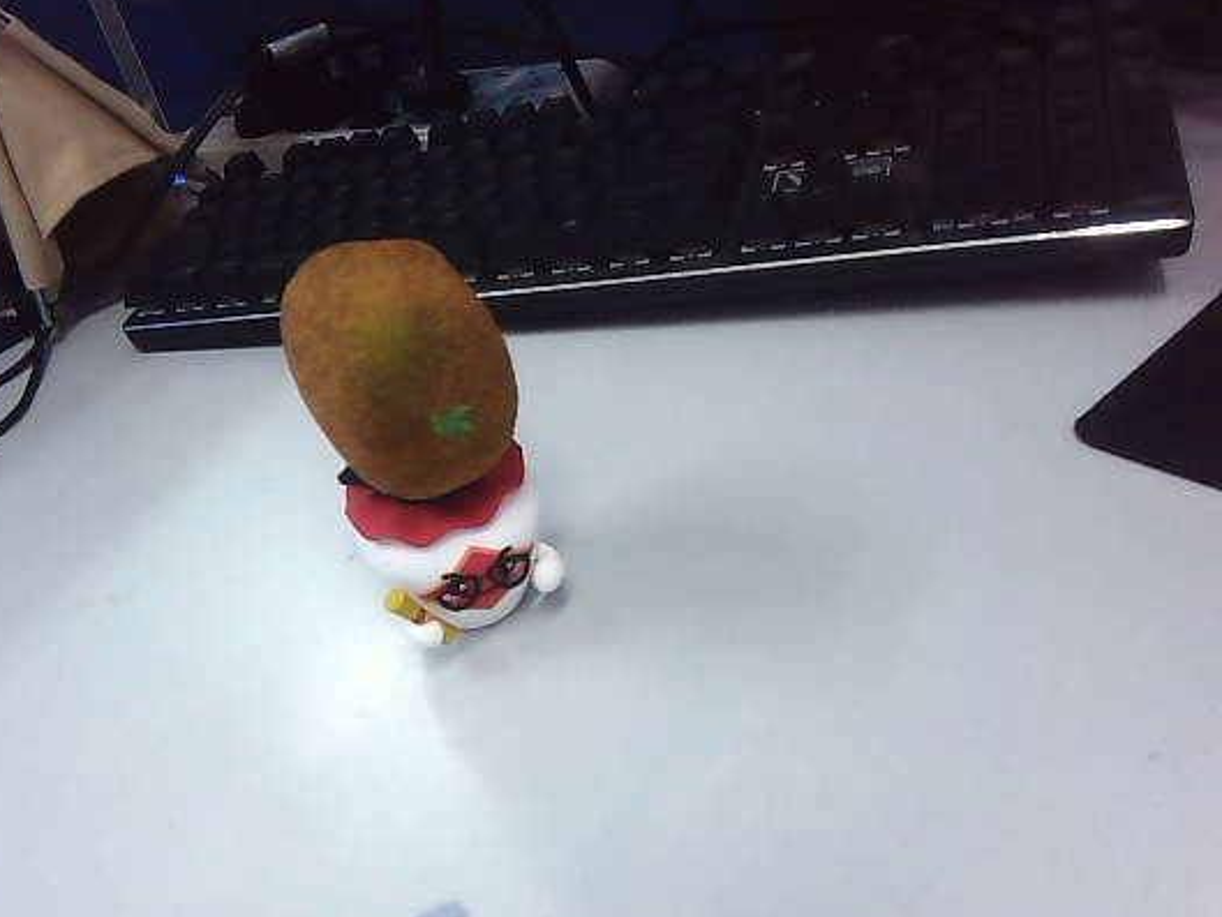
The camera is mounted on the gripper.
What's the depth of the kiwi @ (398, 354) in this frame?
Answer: 236 mm.
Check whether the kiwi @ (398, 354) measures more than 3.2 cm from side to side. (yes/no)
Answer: Yes.
